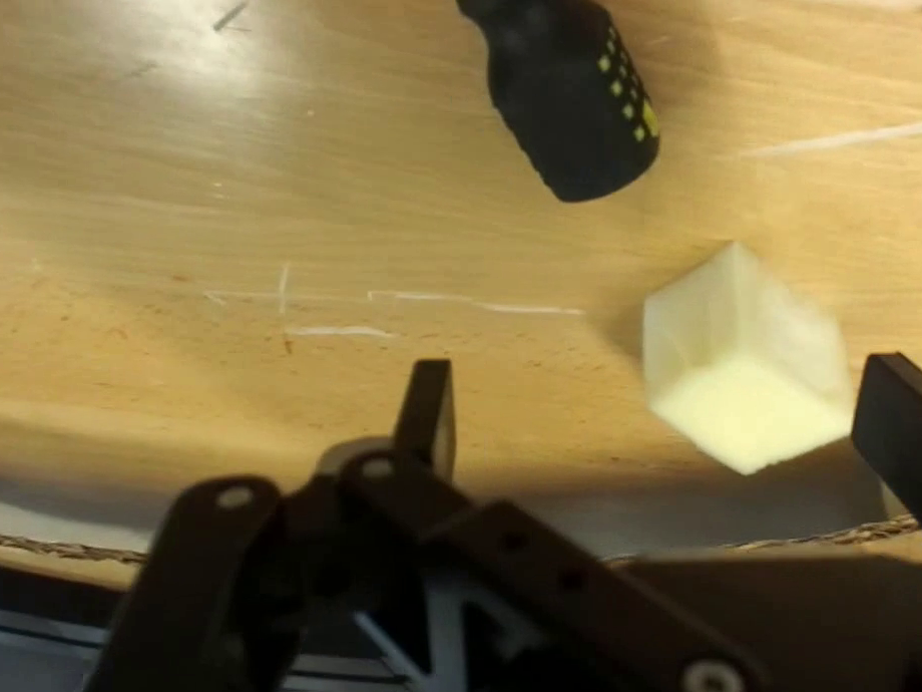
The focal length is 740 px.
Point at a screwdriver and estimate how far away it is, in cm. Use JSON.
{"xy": [573, 100], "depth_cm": 15.6}
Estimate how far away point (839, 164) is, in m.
0.201
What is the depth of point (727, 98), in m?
0.190
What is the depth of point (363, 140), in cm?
21.1
